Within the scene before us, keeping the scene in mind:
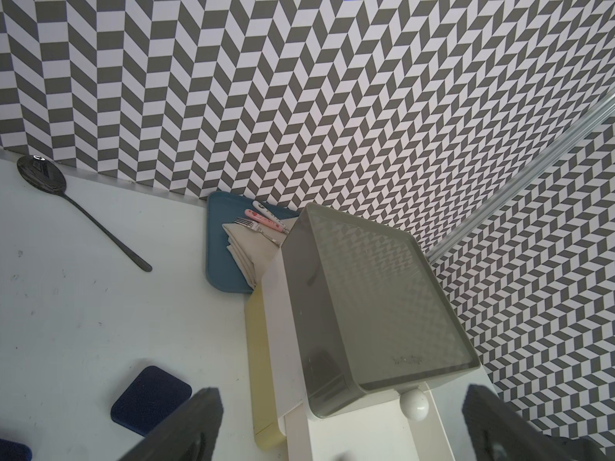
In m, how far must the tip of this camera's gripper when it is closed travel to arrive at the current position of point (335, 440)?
0.260

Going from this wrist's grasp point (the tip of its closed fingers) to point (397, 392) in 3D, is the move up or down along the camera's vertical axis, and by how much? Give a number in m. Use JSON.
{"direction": "down", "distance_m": 0.087}

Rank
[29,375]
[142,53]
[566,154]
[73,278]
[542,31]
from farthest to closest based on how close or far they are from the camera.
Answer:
[566,154]
[542,31]
[142,53]
[73,278]
[29,375]

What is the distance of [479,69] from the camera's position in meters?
0.466

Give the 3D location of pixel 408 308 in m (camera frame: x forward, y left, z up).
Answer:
(0.289, -0.120, -0.086)

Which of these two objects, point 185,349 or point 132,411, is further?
point 185,349

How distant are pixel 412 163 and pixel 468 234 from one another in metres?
0.395

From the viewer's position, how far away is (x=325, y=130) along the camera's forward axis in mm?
491

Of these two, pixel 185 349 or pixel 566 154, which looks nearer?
pixel 185 349

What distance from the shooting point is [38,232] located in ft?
1.139

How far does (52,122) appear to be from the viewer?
39.2 cm

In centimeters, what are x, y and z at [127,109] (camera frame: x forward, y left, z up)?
(39.9, 25.0, 15.7)

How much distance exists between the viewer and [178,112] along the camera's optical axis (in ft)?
1.361

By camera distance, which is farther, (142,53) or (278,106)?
(278,106)

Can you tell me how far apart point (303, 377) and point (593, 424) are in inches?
29.55

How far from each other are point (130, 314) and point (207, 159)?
0.260 meters

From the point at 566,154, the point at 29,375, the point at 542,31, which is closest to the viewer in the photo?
the point at 29,375

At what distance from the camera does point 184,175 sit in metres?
0.490

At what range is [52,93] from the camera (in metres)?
0.369

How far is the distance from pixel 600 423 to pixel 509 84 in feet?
2.365

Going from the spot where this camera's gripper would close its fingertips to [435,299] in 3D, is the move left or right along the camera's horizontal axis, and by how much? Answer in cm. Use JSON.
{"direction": "right", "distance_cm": 16.3}

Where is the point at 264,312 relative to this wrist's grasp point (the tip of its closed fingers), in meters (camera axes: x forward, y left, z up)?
(0.258, 0.064, -0.049)

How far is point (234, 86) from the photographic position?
40.6cm

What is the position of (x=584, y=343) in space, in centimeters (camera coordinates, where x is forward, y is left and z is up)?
(53.6, -65.3, -24.7)

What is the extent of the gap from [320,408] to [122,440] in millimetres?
207

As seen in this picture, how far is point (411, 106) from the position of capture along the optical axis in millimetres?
491

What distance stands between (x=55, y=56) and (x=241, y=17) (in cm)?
22.1
